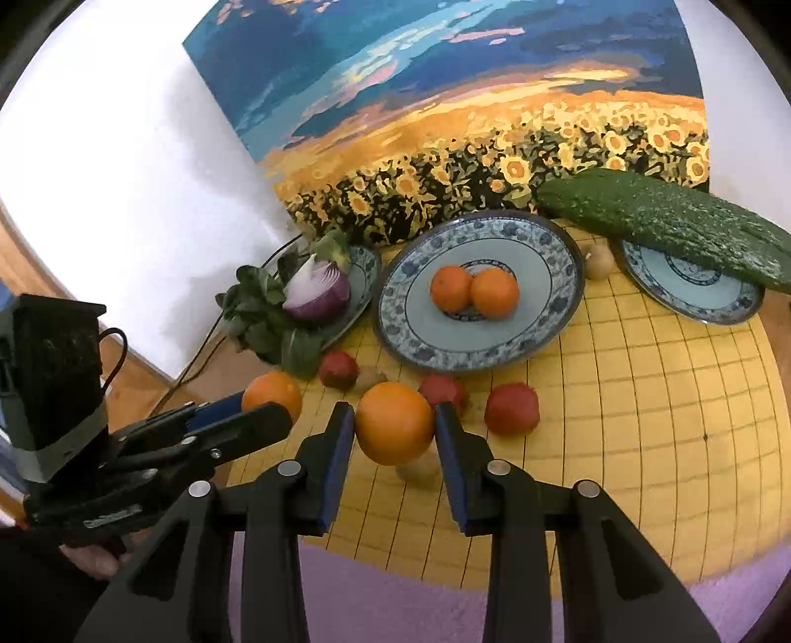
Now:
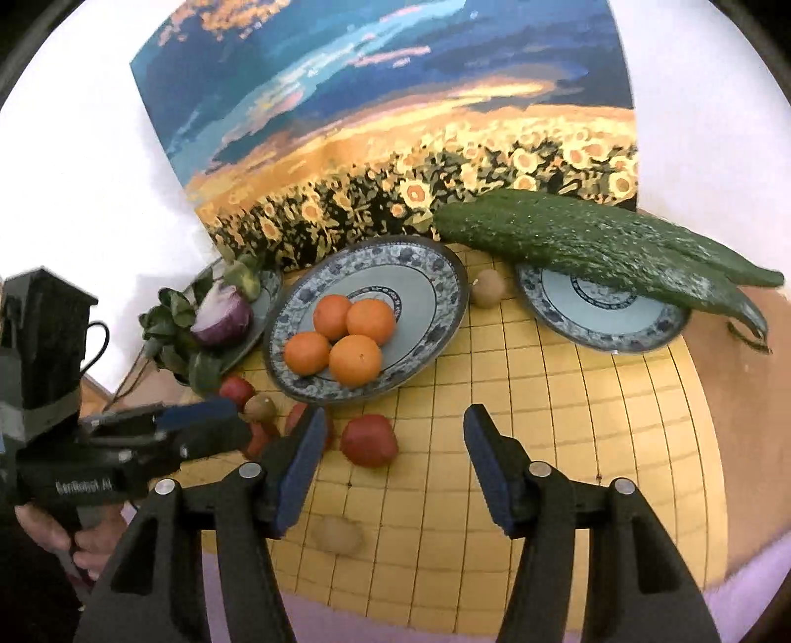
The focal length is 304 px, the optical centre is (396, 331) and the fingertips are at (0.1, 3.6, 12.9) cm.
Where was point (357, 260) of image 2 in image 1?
[458, 234]
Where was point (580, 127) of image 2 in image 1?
[661, 113]
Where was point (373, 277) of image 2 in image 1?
[480, 250]
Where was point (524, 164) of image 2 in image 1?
[615, 146]
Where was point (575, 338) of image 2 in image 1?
[677, 311]
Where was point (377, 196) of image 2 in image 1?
[477, 171]
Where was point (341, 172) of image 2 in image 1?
[439, 146]
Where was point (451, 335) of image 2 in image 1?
[576, 305]
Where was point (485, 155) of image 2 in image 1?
[580, 135]
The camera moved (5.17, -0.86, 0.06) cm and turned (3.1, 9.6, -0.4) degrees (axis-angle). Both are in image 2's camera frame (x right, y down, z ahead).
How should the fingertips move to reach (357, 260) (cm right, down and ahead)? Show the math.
Same point in image 1: (458, 234)
Lens distortion: too large to triangulate
Depth by eye ≈ 29.2 cm
Right of the camera ≈ -3.9 cm
Down from the camera ≈ -7.0 cm
Offset = (right, down, depth) − fingertips = (-3.9, -7.0, 29.2) − (0.1, 3.6, 12.9) = (-4.0, -10.6, 16.3) cm
If I closed now, would that point be between the fingertips? no
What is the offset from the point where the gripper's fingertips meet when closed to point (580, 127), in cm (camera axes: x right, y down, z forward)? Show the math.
Same point in image 1: (661, 113)
Lens distortion: too large to triangulate
Depth by eye ≈ 17.5 cm
Right of the camera ≈ 15.3 cm
Down from the camera ≈ -17.0 cm
Offset = (right, down, depth) − fingertips = (15.3, -17.0, 17.5) − (0.1, 3.6, 12.9) = (15.2, -20.6, 4.6) cm
If I closed now, would that point be between the fingertips? no
